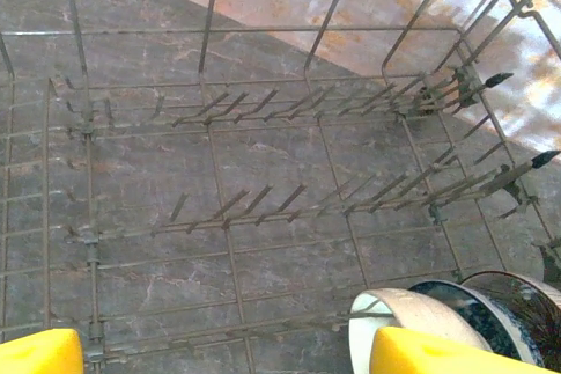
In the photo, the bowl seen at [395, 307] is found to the right of the gripper.
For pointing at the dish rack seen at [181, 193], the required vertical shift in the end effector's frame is down.
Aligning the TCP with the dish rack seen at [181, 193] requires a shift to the left.
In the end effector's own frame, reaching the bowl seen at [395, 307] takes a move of 10.2 cm right, 11.7 cm down and 14.3 cm forward.
